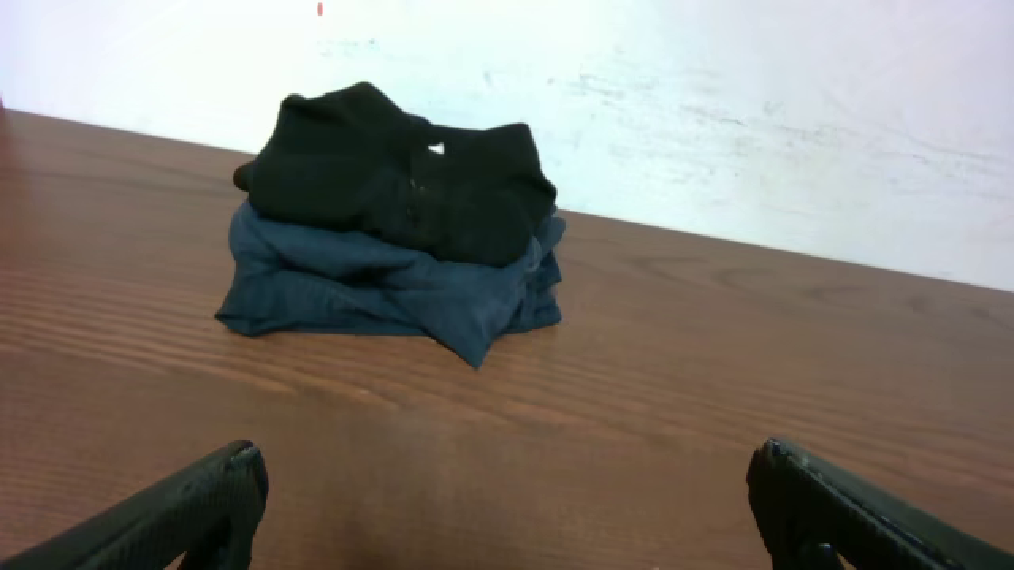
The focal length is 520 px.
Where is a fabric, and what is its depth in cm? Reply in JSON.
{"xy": [328, 282], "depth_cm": 34.8}
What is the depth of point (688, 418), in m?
0.359
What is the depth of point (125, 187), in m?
0.473
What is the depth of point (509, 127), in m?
0.448
